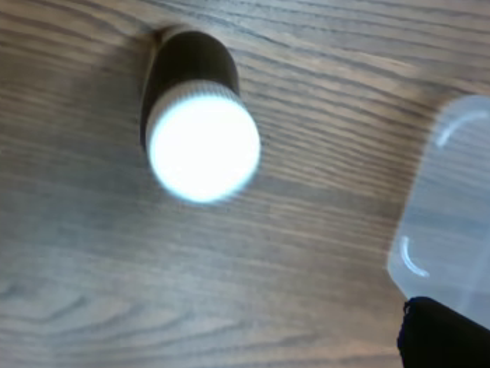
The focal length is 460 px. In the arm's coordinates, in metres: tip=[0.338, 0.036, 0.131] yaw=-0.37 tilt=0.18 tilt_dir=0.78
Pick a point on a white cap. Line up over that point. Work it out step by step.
White cap: pixel (203, 146)
Where the gripper would land: (161, 138)
Gap right in the picture ~ 0.008 m
Gap up in the picture ~ 0.028 m
Picture right, in the arm's axes = (cos(yaw), sin(yaw)) = (cos(-0.37), sin(-0.37)) = (0.932, -0.362)
Picture up, in the arm's axes = (-sin(yaw), cos(yaw)) = (0.362, 0.932)
Move = gap right * picture right + gap up * picture up = 0.008 * (0.932, -0.362) + 0.028 * (0.362, 0.932) = (0.018, 0.023) m
New position = tip + move = (0.338, 0.036) + (0.018, 0.023) = (0.356, 0.059) m
Distance to move = sqrt(0.018**2 + 0.023**2) = 0.029 m
Lined up already (within 0.02 m)? 0.029 >= 0.02, so no
